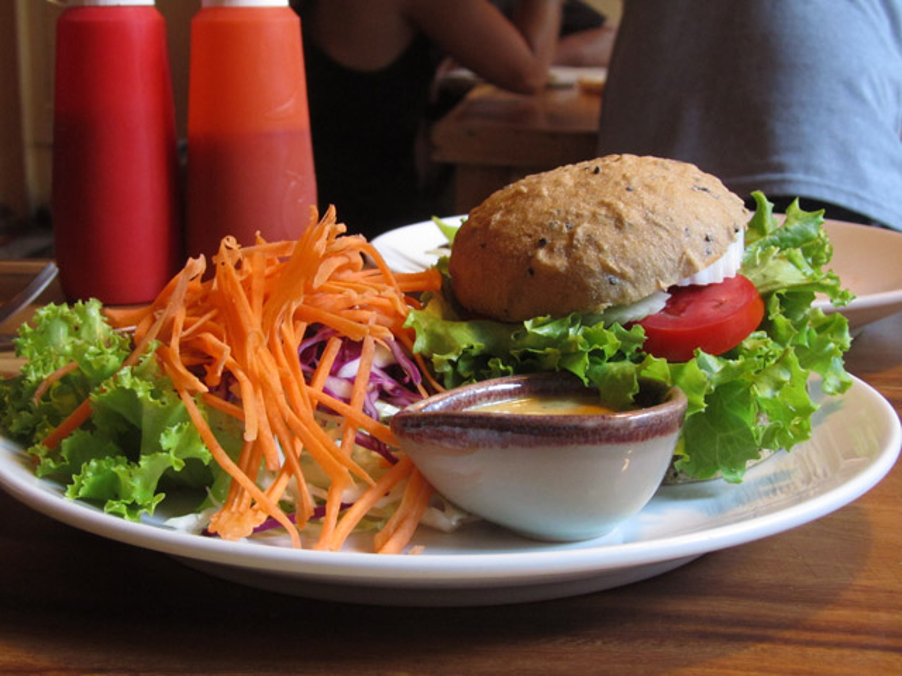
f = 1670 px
> Need depth of the ceramic dipping bowl from the camera. Round it. Reply in plain English.
Around 47 cm.
> From this vantage point, how far off is the sesame seed bun? Round it. Reply in plain English.
55 cm.
> What's the camera's distance to the spot at pixel column 338, row 483? Round it. Reply in plain English.
It's 50 cm away.
> Depth reading at the burger? Round it. Reply in plain English.
Looks like 56 cm.
> I want to know how far the sesame seed bun at pixel column 591, row 237 is from the ceramic dipping bowl at pixel column 544, row 455. Round it. Reply in plain English.
Close to 11 cm.
> Is distance camera to the tomato slice smaller than 100 cm?
yes
